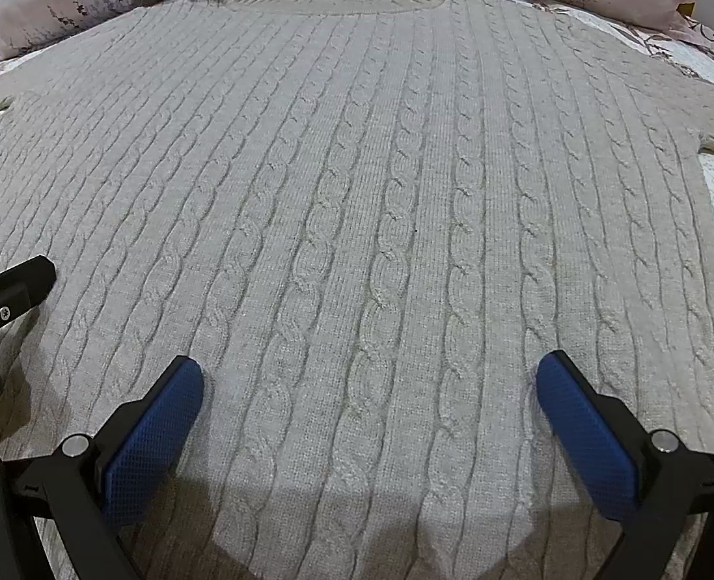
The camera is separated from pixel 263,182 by 16.1cm.
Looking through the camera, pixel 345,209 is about 15.0cm away.
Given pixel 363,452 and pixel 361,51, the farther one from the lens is pixel 361,51.
